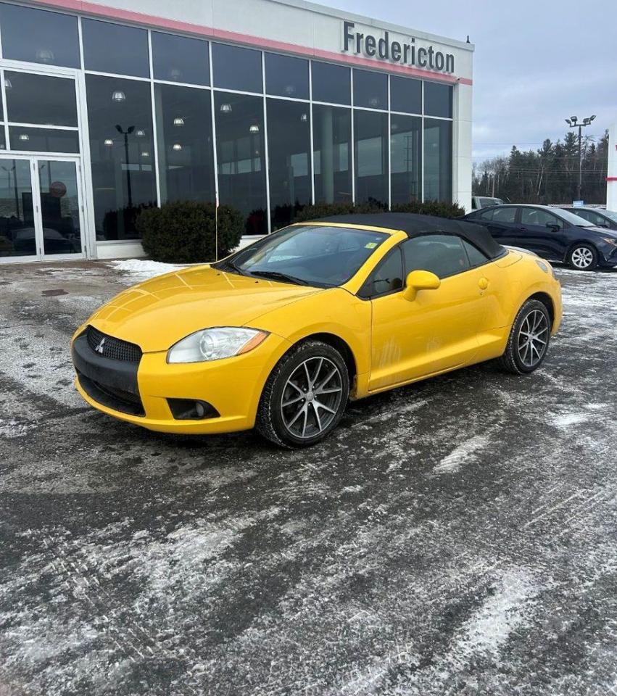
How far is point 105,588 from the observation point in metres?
2.71

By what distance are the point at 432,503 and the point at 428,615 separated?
966mm

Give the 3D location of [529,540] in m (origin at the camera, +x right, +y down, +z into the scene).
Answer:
(1.08, 0.94, 3.12)

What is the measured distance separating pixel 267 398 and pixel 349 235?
1840 millimetres

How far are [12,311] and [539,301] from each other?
671cm

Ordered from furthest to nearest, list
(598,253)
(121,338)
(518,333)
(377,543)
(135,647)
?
(598,253) → (518,333) → (121,338) → (377,543) → (135,647)

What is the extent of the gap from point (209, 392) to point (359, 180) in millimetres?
17337

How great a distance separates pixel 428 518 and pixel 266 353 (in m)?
1.35

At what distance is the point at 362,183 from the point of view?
20172 mm

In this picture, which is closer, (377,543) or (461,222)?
(377,543)

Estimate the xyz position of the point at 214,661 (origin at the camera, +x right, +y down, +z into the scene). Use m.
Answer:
(-0.34, 1.12, 2.29)

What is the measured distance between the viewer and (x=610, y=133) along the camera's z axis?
3450cm

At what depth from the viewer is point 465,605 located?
2617 millimetres

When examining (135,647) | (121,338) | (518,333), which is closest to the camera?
(135,647)

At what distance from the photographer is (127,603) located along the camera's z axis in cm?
261

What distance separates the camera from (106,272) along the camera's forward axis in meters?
12.7

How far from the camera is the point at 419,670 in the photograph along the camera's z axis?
2256 millimetres

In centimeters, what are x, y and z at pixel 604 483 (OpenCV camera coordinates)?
(172, 79, 371)

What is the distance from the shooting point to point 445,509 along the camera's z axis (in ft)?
11.2

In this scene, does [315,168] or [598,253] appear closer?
[598,253]

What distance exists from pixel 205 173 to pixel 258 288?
42.6 ft

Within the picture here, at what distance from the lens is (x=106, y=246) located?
15336 millimetres

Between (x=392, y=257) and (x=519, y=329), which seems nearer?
(x=392, y=257)
